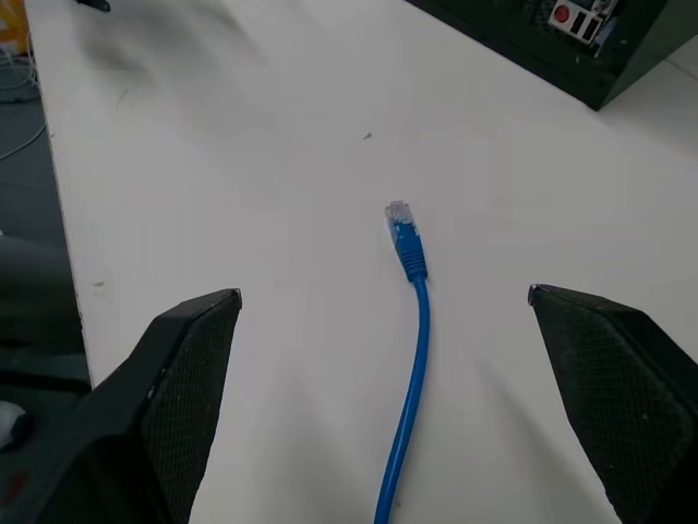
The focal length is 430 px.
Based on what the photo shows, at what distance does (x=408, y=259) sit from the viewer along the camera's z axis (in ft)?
0.636

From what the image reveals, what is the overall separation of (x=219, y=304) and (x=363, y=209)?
0.447ft

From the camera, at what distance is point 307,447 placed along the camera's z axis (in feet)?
0.493

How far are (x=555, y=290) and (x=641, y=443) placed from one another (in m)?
0.037

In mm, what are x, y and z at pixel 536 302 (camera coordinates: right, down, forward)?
(45, 10, 100)

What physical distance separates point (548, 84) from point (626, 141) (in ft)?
0.195

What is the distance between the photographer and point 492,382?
0.162m

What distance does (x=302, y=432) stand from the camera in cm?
15.3

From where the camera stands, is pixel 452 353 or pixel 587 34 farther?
pixel 587 34

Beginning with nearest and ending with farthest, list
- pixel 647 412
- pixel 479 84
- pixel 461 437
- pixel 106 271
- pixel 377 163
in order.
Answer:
1. pixel 647 412
2. pixel 461 437
3. pixel 106 271
4. pixel 377 163
5. pixel 479 84

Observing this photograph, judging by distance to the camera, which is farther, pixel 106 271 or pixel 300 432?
pixel 106 271

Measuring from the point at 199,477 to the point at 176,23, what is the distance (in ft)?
1.035

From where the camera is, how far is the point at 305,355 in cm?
17.1

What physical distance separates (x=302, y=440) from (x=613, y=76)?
0.252m

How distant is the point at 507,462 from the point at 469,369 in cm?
3.4

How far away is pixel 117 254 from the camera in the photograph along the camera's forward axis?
0.671 feet

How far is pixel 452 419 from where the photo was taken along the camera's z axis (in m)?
0.156

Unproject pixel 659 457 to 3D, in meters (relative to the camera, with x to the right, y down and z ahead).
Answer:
(0.045, 0.028, 0.061)

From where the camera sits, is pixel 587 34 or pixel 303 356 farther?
pixel 587 34

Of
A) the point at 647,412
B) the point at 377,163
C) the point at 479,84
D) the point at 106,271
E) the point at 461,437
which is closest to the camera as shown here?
the point at 647,412

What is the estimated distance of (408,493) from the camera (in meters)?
0.144

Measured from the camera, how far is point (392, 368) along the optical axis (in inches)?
6.67

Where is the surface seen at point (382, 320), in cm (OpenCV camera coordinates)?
(1.7, 2.5, 18.2)
